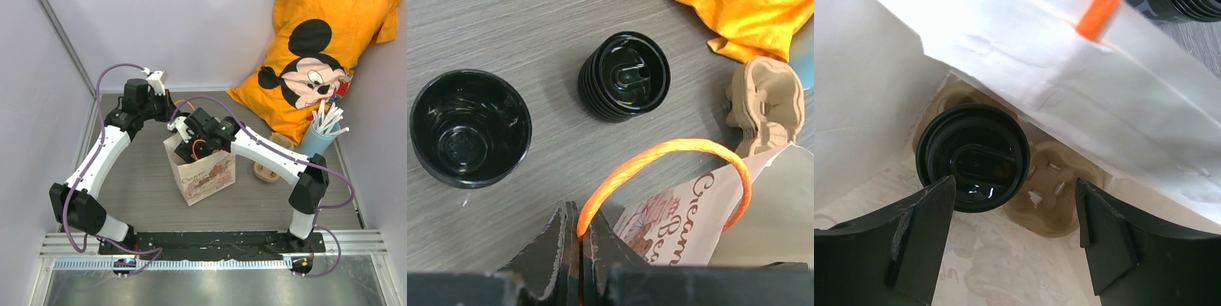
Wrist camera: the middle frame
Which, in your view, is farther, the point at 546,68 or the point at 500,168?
the point at 546,68

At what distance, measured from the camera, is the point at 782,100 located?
544 millimetres

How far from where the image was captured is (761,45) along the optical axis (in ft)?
1.82

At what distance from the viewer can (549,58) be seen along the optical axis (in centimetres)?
44.9

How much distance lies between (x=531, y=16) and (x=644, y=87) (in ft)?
0.53

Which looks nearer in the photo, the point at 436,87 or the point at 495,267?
the point at 436,87

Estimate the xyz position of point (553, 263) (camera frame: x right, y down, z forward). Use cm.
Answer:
(-1.3, 2.5, 8.4)

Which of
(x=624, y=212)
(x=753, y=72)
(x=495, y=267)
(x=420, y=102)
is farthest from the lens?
(x=753, y=72)

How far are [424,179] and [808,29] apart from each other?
0.56m

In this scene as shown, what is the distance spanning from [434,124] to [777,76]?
0.45 metres

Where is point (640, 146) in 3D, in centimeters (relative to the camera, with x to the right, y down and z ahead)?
(3.8, -0.8, 48.1)

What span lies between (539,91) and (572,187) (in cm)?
11.9

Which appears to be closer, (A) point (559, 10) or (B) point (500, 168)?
(B) point (500, 168)

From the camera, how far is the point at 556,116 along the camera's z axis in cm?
44.0

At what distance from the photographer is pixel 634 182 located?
1.536 feet

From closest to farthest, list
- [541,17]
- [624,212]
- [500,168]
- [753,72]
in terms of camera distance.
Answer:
[500,168] < [624,212] < [541,17] < [753,72]

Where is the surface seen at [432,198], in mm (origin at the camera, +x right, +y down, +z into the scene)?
(-179, 46, 364)

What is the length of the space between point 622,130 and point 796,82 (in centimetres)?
26.1

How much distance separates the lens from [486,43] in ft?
1.38

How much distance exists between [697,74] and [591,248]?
487 millimetres

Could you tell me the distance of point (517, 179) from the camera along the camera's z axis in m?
0.41

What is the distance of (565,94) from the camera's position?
1.474 feet

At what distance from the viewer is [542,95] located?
0.44 metres
